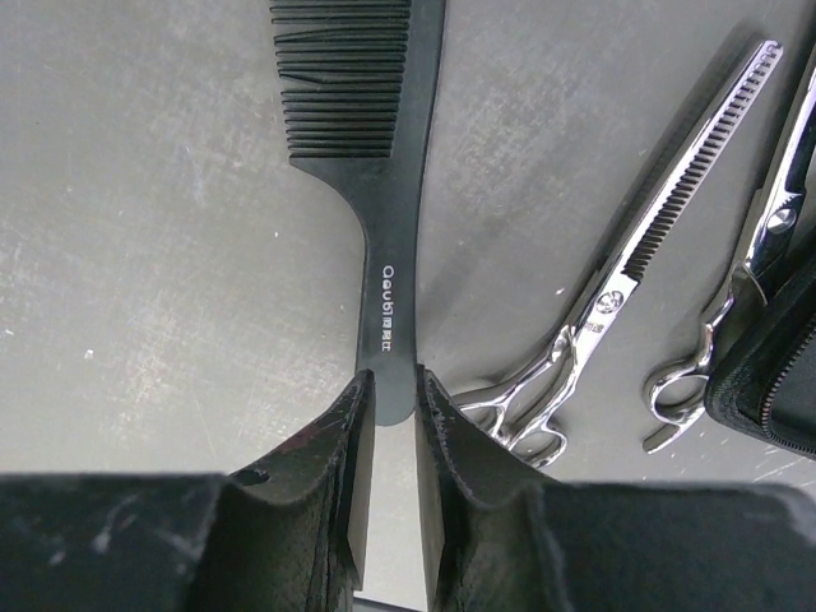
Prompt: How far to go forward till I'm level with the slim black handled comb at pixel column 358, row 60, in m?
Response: 0.031 meters.

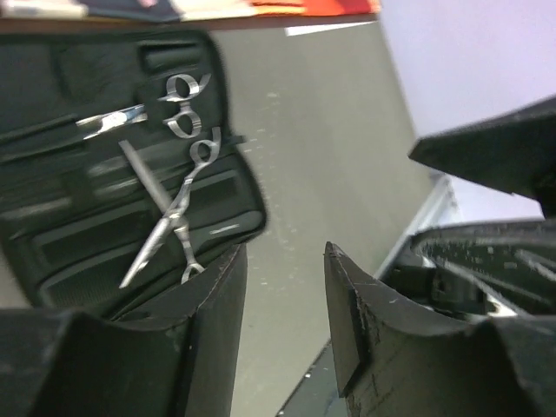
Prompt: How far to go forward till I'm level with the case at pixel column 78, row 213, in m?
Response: 0.077 meters.

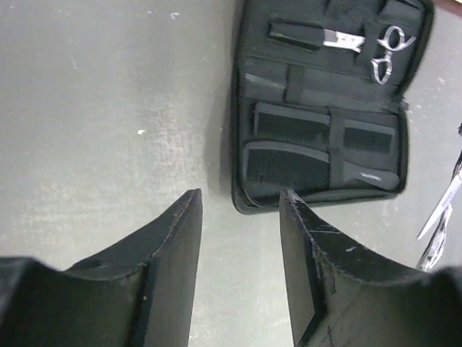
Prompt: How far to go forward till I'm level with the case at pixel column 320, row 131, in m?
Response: 0.138 meters.

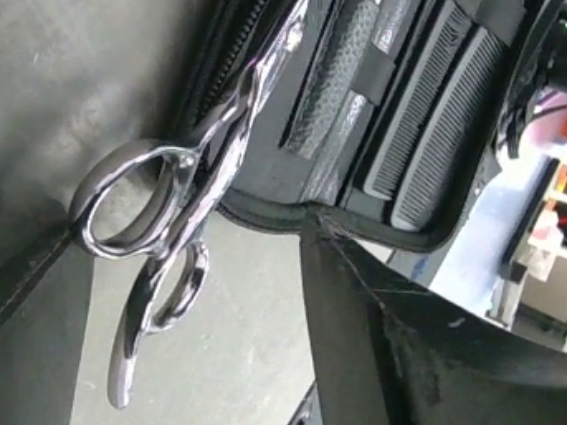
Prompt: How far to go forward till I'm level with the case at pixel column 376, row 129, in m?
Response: 0.084 meters.

